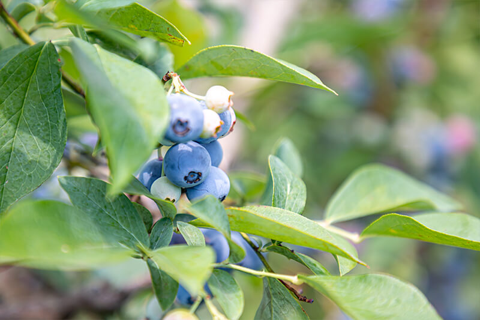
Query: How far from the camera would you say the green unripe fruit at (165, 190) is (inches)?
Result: 8 inches
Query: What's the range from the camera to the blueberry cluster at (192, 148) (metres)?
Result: 0.19 metres
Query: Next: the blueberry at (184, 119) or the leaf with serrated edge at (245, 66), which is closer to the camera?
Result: The blueberry
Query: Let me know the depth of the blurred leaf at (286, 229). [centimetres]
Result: 17 centimetres
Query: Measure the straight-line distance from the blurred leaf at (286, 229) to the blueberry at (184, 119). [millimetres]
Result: 43 millimetres
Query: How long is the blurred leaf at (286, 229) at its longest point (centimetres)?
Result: 5 centimetres
